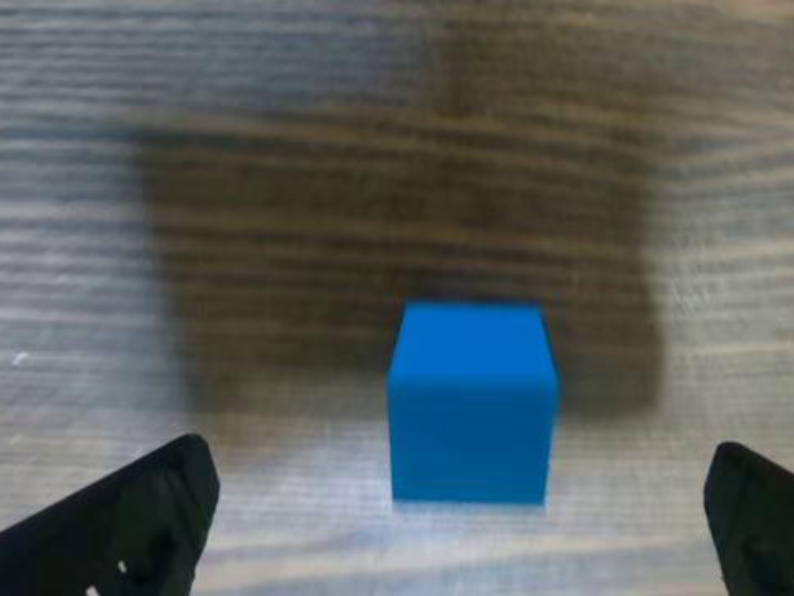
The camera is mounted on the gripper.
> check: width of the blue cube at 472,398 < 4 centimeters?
yep
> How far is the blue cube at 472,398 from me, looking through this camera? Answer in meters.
0.081
